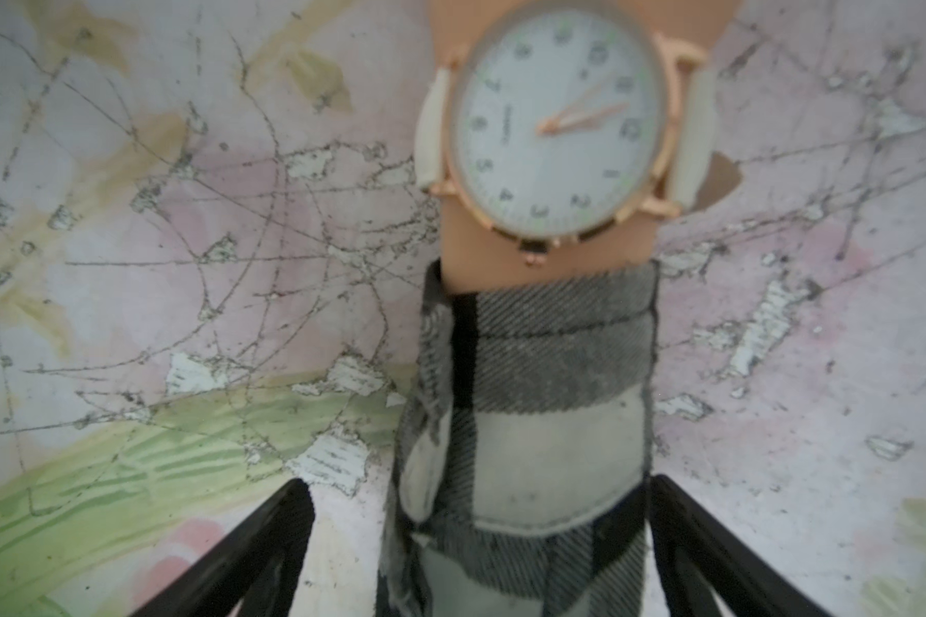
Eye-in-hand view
You point straight at the watch at pixel (558, 124) after moving 13 mm to the right and 87 mm up.
The depth of the watch at pixel (558, 124) is 57 mm.
